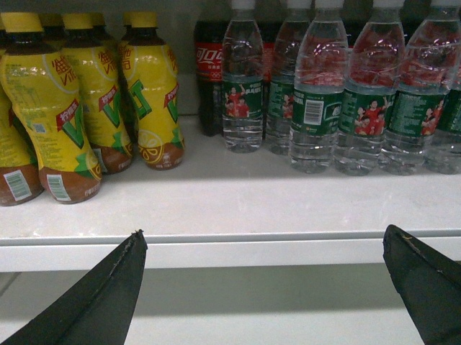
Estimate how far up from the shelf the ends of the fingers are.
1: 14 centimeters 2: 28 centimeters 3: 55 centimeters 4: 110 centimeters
1
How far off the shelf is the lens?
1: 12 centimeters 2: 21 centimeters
2
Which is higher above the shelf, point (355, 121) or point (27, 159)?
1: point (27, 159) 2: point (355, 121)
2
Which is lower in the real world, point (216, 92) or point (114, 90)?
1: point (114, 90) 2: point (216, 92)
2
